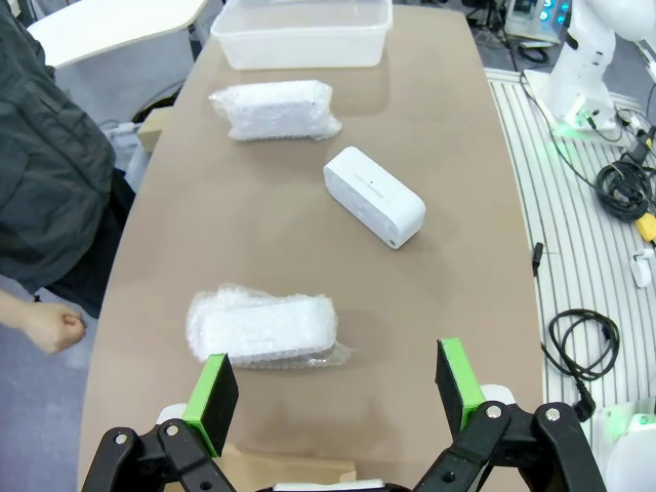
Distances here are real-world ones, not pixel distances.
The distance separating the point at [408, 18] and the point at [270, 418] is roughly 0.83 m.
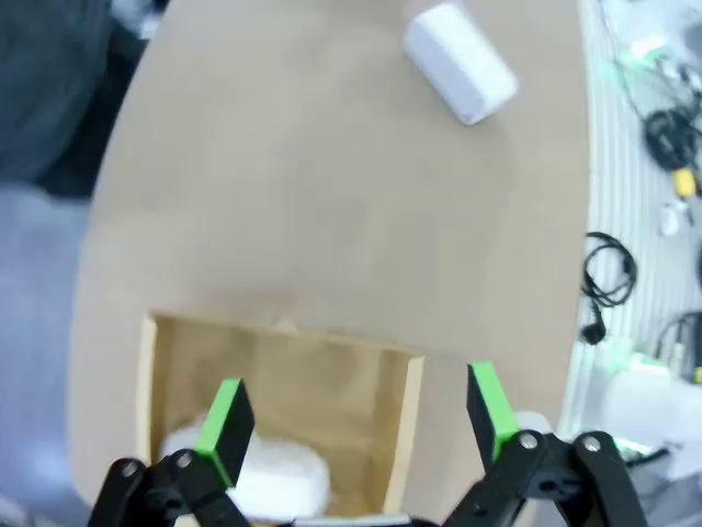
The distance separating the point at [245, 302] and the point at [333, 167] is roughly 0.17 m.
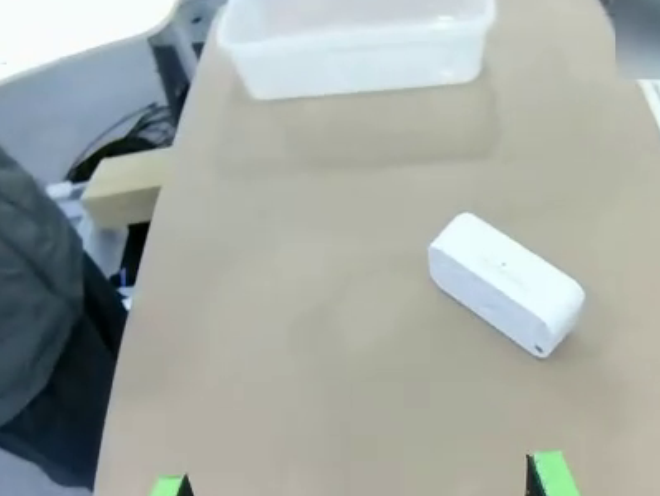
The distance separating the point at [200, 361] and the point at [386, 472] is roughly 0.21 m.
